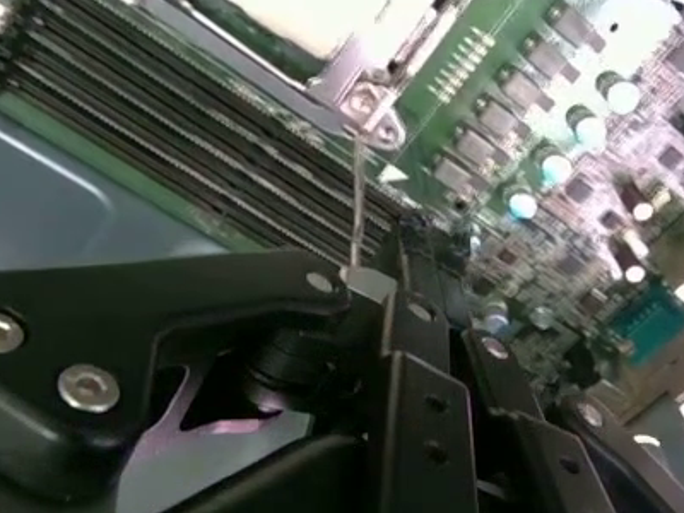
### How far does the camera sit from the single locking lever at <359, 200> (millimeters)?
211 mm or so.

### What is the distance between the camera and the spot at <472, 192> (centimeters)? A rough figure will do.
Around 21 cm.

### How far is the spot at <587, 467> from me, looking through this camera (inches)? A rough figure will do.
About 4 in.

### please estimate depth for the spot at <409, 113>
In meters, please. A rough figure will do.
Looks like 0.20 m.

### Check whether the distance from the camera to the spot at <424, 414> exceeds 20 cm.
No.

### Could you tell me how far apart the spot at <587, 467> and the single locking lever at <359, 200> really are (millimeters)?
Looks like 132 mm.

